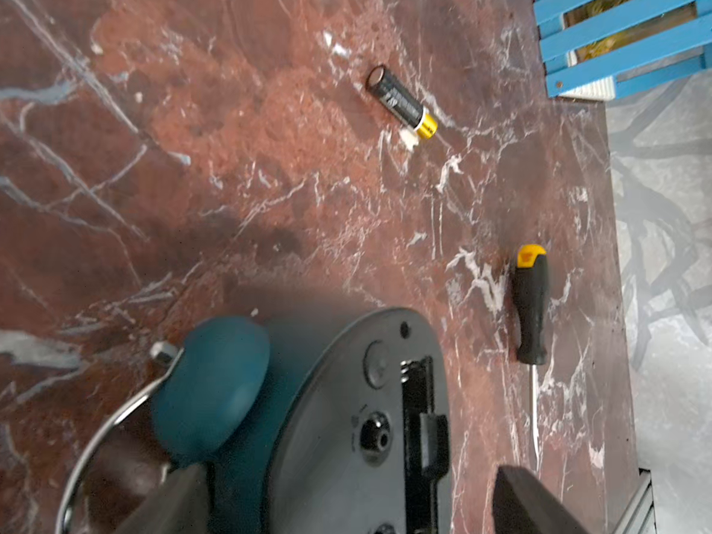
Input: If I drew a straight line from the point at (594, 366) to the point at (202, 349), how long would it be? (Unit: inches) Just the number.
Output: 19.9
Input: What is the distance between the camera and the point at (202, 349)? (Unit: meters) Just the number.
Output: 0.100
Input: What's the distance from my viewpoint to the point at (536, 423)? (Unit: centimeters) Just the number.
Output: 34.2
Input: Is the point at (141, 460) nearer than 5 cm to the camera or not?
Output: no
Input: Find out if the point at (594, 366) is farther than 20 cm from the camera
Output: yes
